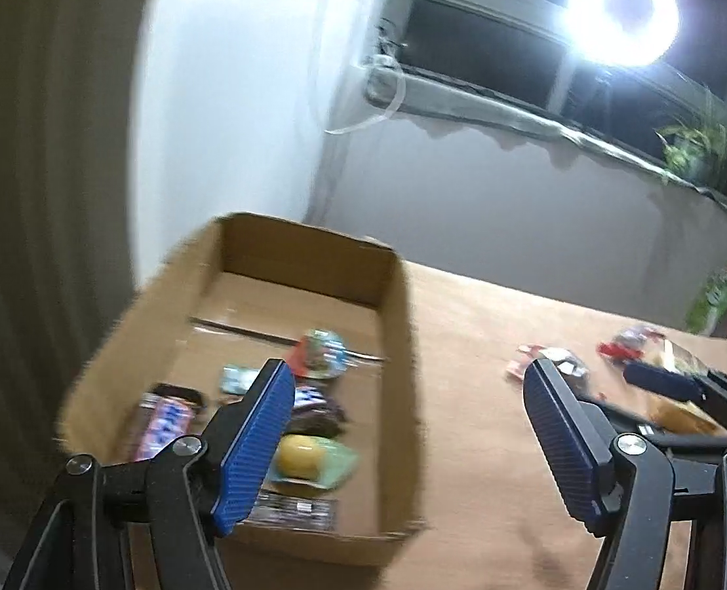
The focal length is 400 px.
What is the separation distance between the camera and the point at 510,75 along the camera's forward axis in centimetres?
133.9

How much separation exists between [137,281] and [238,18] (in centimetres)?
20.2

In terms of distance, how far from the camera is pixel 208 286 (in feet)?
1.105

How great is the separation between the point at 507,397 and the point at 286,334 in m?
0.188

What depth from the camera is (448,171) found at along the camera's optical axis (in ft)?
2.655

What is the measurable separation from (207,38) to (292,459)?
0.861ft

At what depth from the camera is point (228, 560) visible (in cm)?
16.6

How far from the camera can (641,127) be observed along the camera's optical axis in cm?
74.1

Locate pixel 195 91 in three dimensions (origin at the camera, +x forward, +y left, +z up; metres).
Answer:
(0.229, 0.117, 0.132)

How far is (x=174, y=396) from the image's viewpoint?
0.734ft

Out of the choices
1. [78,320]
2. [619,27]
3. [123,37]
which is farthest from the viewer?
[619,27]

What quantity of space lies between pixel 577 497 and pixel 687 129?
39.05 inches

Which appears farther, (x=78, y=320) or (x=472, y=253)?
(x=472, y=253)

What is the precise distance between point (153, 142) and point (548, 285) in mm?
915

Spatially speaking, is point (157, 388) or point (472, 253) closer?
point (157, 388)

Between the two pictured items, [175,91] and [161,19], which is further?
[175,91]

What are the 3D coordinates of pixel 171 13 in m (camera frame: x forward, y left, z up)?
(0.155, 0.106, 0.142)

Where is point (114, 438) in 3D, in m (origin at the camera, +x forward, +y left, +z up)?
(0.187, 0.142, -0.083)

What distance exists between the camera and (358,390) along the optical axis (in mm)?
290

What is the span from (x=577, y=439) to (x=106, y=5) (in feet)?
0.842

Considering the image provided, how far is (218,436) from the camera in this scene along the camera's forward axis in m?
0.085

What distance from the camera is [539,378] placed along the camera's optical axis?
10.1cm

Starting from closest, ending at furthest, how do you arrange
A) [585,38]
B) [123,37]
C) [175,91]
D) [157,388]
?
[123,37], [175,91], [157,388], [585,38]
